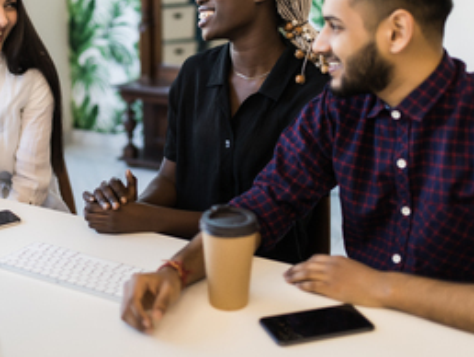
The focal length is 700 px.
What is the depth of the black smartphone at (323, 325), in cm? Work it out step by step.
Edges: (266, 332), (364, 316)
Real span across the line of sight ~ 13.4 cm
Span in the image = sqrt((364 - 266)**2 + (332 - 316)**2) = 99 px
Distance from the camera = focal length * real span / span in the image = 700 * 13.4 / 99 = 94.7 cm
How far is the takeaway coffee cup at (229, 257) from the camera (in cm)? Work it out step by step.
Edges: (229, 205), (229, 310)
Real span across the line of sight ~ 14.7 cm
Span in the image = 310 - 205 = 105 px
Distance from the camera = focal length * real span / span in the image = 700 * 14.7 / 105 = 98.0 cm
